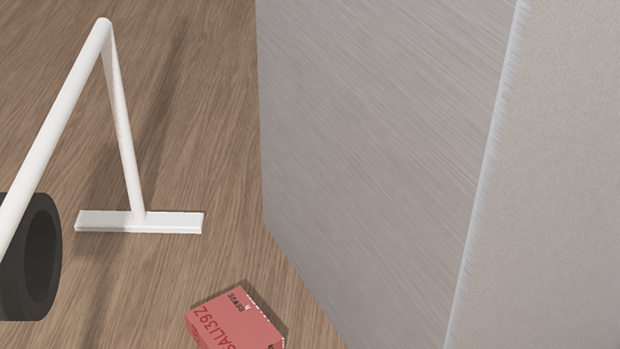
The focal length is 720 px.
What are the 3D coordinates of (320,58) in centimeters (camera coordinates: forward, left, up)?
(63.9, -0.9, 10.2)

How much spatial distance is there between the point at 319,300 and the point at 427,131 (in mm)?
366

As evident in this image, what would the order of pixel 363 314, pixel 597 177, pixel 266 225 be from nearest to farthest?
pixel 597 177, pixel 363 314, pixel 266 225

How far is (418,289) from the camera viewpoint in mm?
598

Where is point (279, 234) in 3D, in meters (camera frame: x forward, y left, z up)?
(0.891, 0.038, -0.074)

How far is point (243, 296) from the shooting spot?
80.4cm

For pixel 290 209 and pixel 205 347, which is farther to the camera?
pixel 290 209

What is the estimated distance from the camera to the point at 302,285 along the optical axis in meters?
0.854

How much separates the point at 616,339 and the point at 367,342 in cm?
25.5

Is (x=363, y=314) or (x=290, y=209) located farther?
(x=290, y=209)

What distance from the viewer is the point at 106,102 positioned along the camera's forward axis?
3.757ft

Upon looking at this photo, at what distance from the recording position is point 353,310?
2.435 feet

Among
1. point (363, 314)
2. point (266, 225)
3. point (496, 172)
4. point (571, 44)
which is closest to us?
point (571, 44)

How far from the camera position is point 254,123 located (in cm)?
110.6

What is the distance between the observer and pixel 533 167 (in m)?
0.483

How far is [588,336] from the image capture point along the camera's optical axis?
69.7 centimetres

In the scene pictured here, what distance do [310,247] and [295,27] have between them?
0.839 feet

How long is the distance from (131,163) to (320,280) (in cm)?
26.4

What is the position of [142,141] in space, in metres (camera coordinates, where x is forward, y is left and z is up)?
(1.067, 0.246, 0.048)

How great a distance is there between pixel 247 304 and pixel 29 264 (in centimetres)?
25.2

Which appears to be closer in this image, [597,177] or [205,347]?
[597,177]

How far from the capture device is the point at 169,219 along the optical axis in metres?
0.921

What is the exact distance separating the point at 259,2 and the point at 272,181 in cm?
22.0
